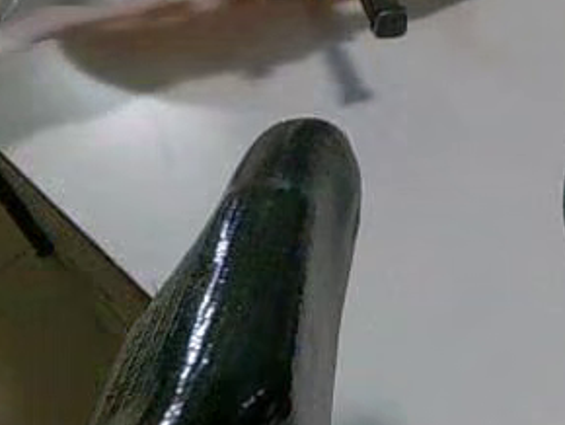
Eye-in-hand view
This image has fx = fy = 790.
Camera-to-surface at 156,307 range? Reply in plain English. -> It's roughly 6.9cm from the lens.
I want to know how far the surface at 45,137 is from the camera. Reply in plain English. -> About 33.4cm.
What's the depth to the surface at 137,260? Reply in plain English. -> The depth is 27.9cm.
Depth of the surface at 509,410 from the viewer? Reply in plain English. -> It's roughly 21.0cm from the lens.
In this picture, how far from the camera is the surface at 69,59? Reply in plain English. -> 36.6cm from the camera.
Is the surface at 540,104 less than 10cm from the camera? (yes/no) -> no
